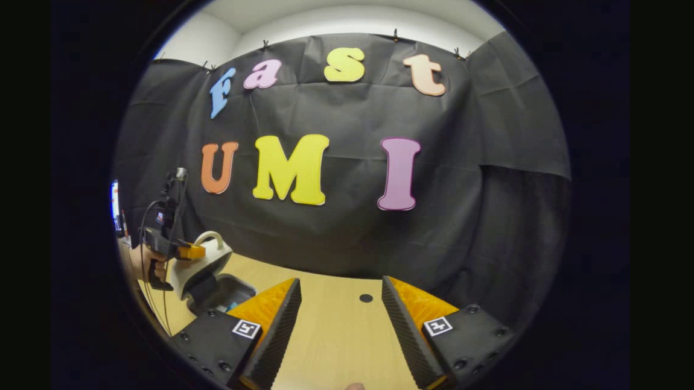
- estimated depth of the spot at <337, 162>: 75.6 centimetres.
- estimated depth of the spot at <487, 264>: 68.0 centimetres.
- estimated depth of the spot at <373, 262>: 79.6 centimetres.
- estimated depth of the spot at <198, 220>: 86.5 centimetres.
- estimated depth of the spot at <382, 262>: 79.3 centimetres.
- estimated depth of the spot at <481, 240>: 74.6 centimetres.
